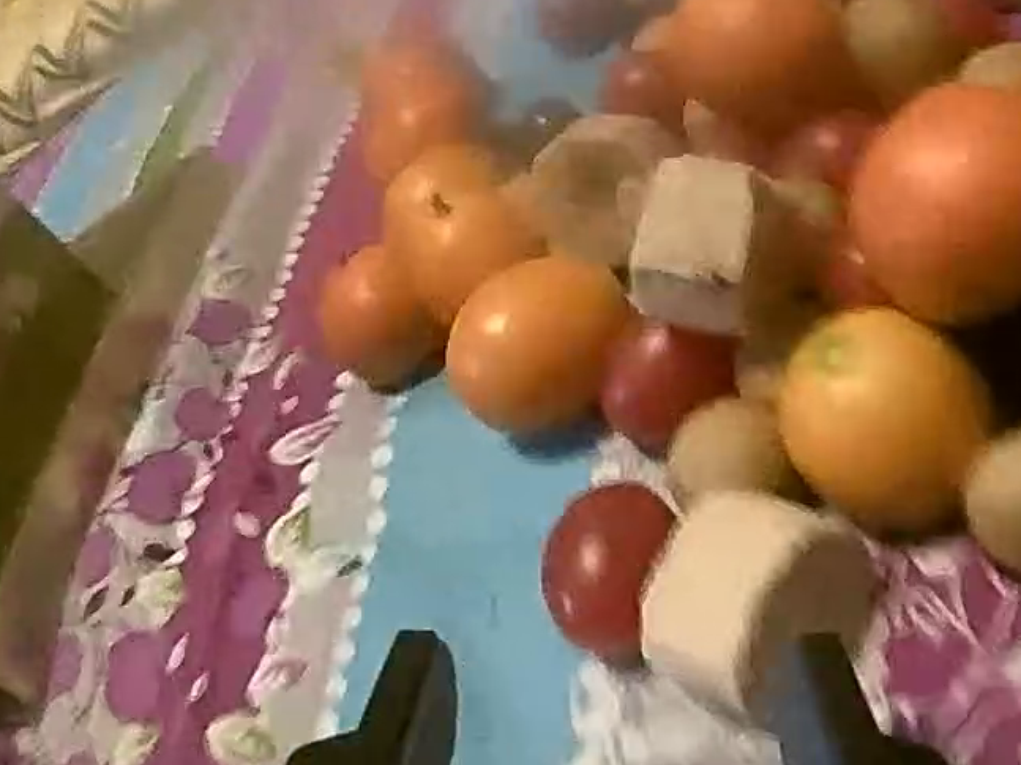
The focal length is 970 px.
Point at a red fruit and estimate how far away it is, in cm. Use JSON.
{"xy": [608, 560], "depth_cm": 16.6}
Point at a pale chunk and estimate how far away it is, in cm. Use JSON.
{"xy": [742, 592], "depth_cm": 13.9}
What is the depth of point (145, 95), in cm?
59.4
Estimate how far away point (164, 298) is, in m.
0.328
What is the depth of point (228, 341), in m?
0.304
